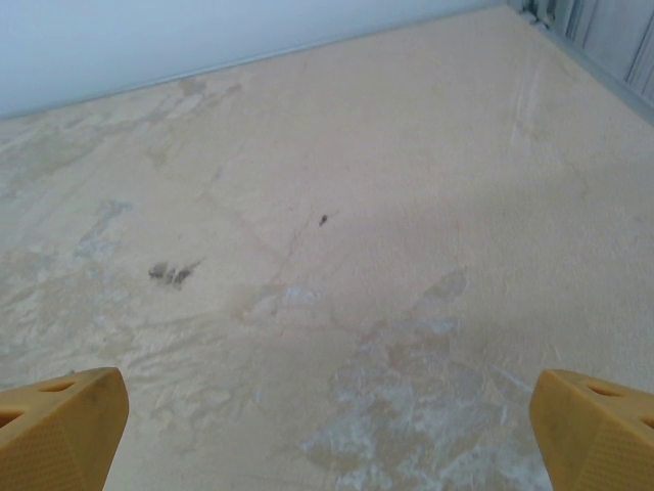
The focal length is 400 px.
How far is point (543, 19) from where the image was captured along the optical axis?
397 millimetres

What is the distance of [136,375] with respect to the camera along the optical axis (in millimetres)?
203

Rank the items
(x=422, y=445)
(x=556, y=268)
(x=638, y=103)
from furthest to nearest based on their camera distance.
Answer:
1. (x=638, y=103)
2. (x=556, y=268)
3. (x=422, y=445)

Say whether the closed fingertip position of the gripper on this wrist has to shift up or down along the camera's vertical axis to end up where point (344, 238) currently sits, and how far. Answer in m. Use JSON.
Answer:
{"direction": "up", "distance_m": 0.039}

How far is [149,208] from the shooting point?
290 mm

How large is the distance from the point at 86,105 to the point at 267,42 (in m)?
0.217

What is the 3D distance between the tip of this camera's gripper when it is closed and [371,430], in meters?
0.087

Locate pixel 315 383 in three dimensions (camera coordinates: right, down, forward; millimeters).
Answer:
(-6, 64, 185)

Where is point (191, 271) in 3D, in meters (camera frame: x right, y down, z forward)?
(-0.083, 0.017, 0.243)

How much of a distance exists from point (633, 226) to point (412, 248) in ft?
0.381

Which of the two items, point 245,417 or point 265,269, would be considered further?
point 265,269

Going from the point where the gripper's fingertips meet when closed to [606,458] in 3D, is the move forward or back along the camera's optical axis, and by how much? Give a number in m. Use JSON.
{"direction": "back", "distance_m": 0.023}

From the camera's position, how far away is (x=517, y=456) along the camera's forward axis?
15.3 centimetres

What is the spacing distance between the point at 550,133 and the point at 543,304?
137 millimetres

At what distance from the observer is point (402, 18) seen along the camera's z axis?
46.5 cm

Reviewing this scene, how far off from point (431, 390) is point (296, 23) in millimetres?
448

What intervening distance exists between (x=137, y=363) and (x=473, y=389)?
0.167 m

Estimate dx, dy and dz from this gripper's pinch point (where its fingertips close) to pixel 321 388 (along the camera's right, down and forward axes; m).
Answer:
(-0.004, 0.030, 0.090)

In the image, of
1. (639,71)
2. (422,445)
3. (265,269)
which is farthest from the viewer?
(639,71)

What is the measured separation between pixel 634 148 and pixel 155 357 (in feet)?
1.010

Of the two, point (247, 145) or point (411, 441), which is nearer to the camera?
point (411, 441)

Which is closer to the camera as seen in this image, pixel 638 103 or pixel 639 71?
pixel 638 103

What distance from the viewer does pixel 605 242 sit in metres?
0.207

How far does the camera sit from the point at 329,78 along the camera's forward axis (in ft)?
1.211

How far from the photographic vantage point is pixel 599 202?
0.736ft

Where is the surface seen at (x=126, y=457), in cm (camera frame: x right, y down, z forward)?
(-9.1, 9.6, 17.8)

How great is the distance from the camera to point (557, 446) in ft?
0.280
